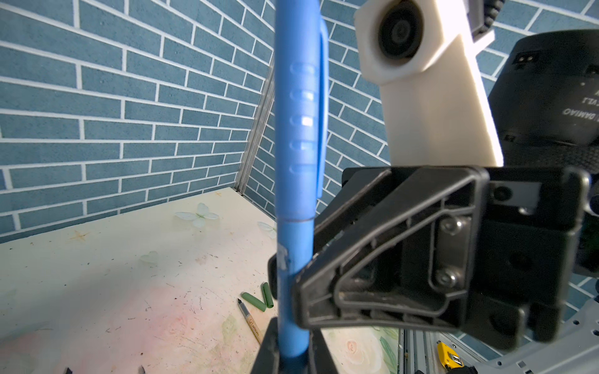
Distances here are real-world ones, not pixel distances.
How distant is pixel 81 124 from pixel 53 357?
0.328 m

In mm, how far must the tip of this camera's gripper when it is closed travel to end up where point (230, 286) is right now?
407

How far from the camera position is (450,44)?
3.27 inches

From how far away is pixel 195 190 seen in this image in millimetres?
667

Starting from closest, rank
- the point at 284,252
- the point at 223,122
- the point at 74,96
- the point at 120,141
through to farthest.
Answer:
1. the point at 284,252
2. the point at 74,96
3. the point at 120,141
4. the point at 223,122

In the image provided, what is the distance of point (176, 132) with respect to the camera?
0.510 meters

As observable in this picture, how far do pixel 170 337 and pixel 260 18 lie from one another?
68.6 cm

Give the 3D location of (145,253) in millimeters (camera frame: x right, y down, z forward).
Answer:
(-307, 103, 437)

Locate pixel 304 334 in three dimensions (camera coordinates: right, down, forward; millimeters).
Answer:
(4, 43, 72)

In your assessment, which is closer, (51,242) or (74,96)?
(74,96)

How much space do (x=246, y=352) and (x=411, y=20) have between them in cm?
44.6

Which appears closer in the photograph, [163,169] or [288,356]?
[288,356]

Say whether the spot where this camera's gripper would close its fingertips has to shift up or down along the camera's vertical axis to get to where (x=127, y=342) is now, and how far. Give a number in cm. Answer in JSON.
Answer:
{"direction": "down", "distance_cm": 14.8}

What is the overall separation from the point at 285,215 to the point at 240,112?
2.182 ft

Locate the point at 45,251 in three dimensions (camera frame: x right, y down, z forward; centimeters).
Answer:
(-43.2, 8.2, 36.4)

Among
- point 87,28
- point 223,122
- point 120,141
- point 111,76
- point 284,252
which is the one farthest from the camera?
point 223,122

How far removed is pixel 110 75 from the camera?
357 mm

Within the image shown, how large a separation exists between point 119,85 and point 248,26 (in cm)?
32.7

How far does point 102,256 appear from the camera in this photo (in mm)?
398

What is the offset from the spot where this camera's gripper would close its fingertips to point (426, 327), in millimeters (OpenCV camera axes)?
(57, 0, -5)

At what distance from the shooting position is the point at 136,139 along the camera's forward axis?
0.442 metres

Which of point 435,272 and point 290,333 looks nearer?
point 290,333

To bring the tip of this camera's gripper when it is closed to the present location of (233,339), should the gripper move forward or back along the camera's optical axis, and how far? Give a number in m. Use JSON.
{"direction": "forward", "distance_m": 0.281}

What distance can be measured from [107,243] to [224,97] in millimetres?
418

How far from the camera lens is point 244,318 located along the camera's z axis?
415 mm

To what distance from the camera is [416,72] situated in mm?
95

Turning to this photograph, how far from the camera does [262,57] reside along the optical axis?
0.611 m
